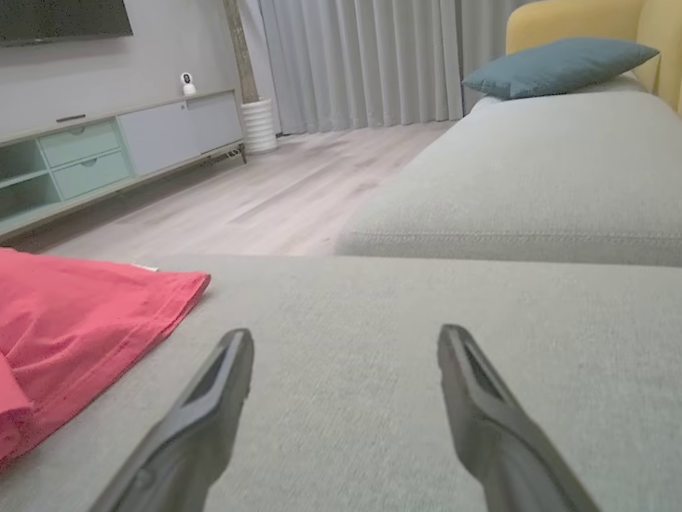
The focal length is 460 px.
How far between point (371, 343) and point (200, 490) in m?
0.24

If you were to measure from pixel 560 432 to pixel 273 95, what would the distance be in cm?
440.8

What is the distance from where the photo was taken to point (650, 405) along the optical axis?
0.22 meters

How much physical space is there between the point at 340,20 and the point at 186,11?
1188 millimetres

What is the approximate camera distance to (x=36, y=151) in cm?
207.3

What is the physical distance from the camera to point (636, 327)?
27.6cm

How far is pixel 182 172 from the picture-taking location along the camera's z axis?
3.38 metres

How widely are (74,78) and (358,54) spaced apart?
2.14 meters

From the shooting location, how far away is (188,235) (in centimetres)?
195.8

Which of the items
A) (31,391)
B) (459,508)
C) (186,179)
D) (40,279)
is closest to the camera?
(459,508)

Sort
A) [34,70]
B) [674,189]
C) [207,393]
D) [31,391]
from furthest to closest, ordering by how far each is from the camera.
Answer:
[34,70], [674,189], [31,391], [207,393]

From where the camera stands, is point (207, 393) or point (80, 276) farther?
point (80, 276)

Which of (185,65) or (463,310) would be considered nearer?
(463,310)

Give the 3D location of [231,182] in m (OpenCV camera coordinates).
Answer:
(-0.660, -0.439, 2.821)

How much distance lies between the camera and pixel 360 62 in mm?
3880

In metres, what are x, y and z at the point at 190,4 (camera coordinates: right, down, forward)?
(-1.045, -1.738, 3.338)

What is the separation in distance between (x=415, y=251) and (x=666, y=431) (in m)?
0.43

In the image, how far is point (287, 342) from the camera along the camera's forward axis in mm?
325

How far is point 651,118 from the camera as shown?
0.96 metres

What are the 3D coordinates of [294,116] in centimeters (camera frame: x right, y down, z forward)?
(-41.9, -125.6, 430.4)

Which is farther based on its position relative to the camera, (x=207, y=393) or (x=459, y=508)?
(x=459, y=508)

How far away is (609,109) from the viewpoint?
3.627ft

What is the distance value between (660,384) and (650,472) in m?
0.06
